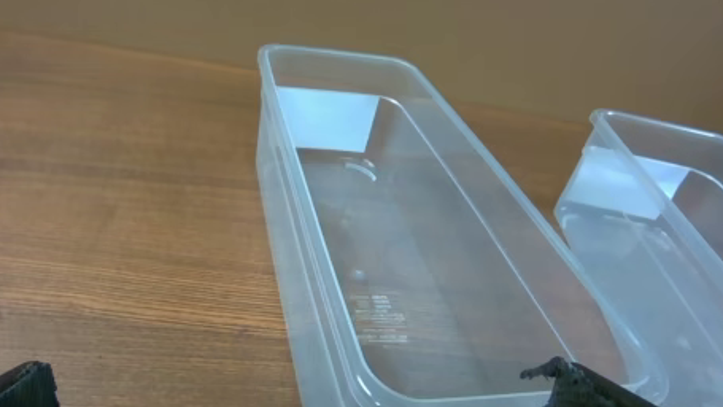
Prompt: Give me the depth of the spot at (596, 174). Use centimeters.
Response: About 46.6 cm from the camera.

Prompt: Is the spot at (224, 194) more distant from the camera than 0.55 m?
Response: Nope

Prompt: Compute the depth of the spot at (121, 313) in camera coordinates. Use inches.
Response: It's roughly 11.1 in from the lens.

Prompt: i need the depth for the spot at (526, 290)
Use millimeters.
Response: The spot at (526, 290) sits about 294 mm away.

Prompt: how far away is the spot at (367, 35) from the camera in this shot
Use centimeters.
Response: The spot at (367, 35) sits about 58.9 cm away.

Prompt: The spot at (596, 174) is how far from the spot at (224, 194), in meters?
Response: I get 0.316 m.

